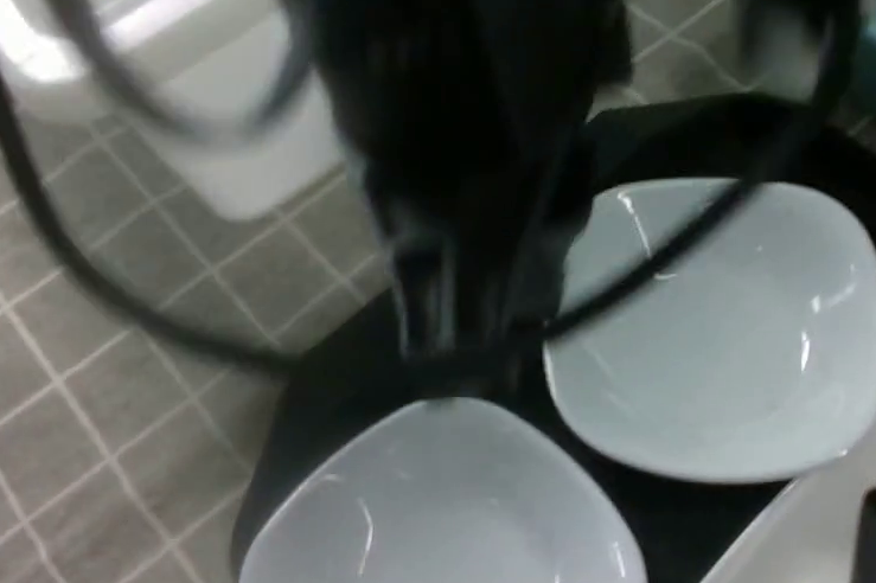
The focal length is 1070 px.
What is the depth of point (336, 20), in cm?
19.6
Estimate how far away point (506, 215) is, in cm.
23.0
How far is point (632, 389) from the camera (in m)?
0.406
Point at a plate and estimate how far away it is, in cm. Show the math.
Location: (440, 576)
Opposite edges: (253, 545), (635, 545)
Apparent size = 635 − 253 = 382 px
True size ≈ 13.4 cm
Depth = focal length × true size ÷ apparent size = 1070 × 13.4 ÷ 382 = 37.5 cm
